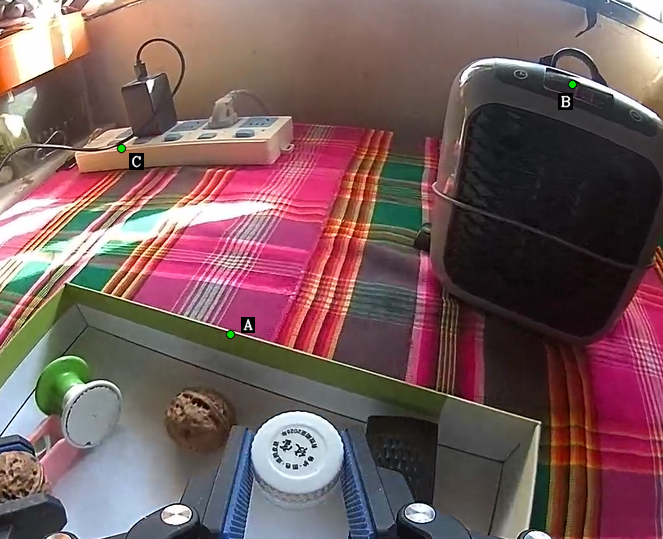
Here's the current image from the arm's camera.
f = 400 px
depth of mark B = 0.133 meters.
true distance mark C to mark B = 0.413 meters.
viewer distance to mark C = 0.380 meters.
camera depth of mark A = 0.156 meters.
